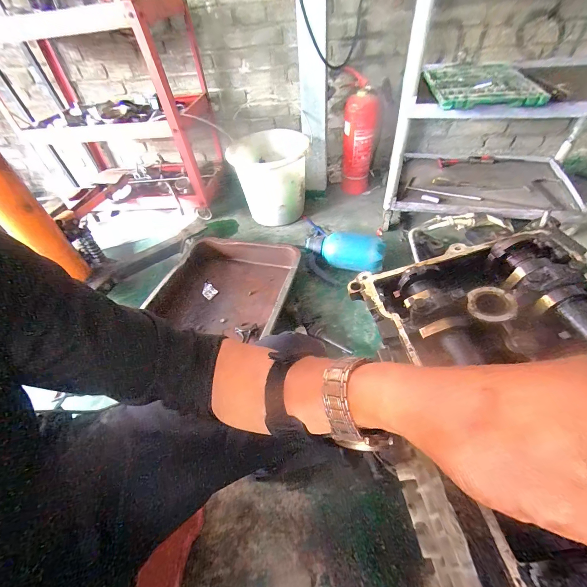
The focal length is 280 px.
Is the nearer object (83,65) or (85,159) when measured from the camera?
(83,65)

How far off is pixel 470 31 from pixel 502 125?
412mm

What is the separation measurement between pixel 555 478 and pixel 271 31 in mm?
1513

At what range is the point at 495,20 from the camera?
1.028 meters

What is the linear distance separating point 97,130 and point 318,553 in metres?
1.465

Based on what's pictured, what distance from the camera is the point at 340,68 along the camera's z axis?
1148mm

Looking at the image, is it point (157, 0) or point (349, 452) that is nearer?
point (349, 452)

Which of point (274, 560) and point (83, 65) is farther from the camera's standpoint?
point (83, 65)

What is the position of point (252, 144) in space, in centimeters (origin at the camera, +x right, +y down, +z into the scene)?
(-17.6, -64.3, 121.3)

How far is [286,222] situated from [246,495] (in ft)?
3.280

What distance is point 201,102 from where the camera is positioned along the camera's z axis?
123.4cm

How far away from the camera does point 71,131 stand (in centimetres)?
107.2

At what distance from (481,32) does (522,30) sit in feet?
0.482

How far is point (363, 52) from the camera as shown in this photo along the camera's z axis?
110.4 centimetres

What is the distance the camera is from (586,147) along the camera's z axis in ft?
3.960

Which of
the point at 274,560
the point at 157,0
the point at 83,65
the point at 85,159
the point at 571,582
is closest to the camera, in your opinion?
the point at 571,582

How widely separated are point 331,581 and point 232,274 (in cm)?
87.7

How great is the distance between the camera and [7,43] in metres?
1.068

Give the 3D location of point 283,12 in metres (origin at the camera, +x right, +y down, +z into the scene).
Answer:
(-0.037, -1.029, 1.032)

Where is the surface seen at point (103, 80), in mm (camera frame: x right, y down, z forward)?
(-820, -919, 1216)

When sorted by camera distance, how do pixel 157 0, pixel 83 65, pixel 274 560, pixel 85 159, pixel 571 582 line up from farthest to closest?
1. pixel 85 159
2. pixel 83 65
3. pixel 157 0
4. pixel 274 560
5. pixel 571 582

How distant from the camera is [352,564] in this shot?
1.709ft

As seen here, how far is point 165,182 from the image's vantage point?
128.6cm
